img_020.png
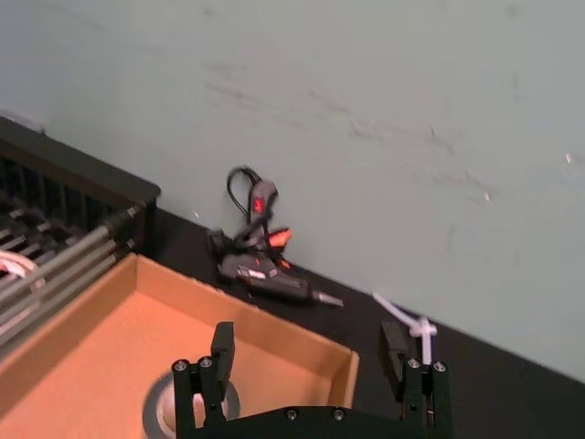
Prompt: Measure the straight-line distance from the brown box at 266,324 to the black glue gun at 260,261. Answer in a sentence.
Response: I'd say 72 millimetres.

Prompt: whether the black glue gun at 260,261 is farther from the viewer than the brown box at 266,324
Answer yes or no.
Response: yes

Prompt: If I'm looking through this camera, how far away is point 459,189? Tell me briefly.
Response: 313 millimetres from the camera.

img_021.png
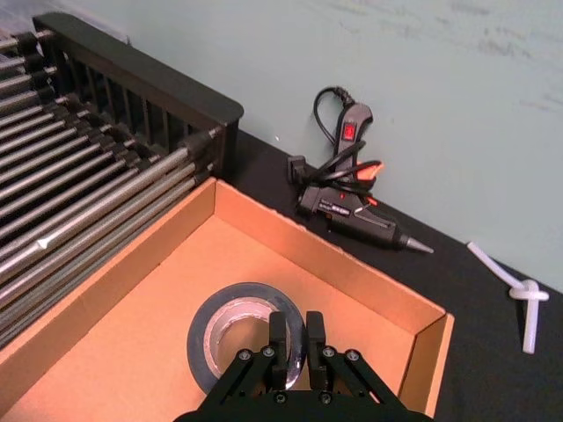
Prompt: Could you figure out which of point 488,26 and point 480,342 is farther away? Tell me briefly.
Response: Probably point 480,342.

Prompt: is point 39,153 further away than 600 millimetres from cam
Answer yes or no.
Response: no

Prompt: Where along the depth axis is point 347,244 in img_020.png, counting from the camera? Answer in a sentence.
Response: It's roughly 374 millimetres from the lens.

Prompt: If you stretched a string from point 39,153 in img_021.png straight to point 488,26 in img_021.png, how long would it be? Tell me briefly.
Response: 364 millimetres or so.

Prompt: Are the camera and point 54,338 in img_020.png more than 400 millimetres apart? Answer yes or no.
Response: no

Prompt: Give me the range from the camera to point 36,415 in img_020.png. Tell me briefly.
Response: Somewhere near 222 millimetres.

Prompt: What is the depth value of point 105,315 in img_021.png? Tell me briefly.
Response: 226 millimetres.

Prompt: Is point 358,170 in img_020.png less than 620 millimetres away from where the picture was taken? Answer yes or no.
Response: yes

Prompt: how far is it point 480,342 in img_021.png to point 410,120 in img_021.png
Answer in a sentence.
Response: I'd say 185 millimetres.

